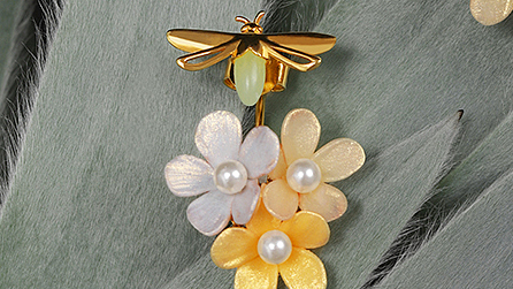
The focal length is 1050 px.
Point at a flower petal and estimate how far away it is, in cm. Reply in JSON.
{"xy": [304, 274], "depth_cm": 10.9}
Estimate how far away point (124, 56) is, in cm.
11.3
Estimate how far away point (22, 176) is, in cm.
11.3
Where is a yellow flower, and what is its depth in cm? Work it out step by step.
Location: (274, 256)
Opposite edges: (212, 259), (327, 241)
Size in the image = √((327 − 212)² + (259 − 241)²) = 116 px
Real size ≈ 1.2 cm
Distance from the camera = focal length × real size ÷ size in the image = 1050 × 1.2 ÷ 116 = 10.9 cm
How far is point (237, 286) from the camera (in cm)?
10.9
